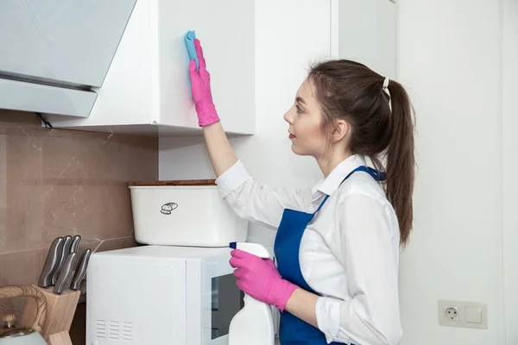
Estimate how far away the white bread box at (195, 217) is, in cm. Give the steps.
Edges: (133, 226), (248, 223)
Physical size ≈ 32.3 cm
Apparent size = sqrt((248 - 133)^2 + (226 - 223)^2) = 115 px
Focal length ≈ 670 px
Distance = focal length * physical size / apparent size = 670 * 32.3 / 115 = 188.2 cm
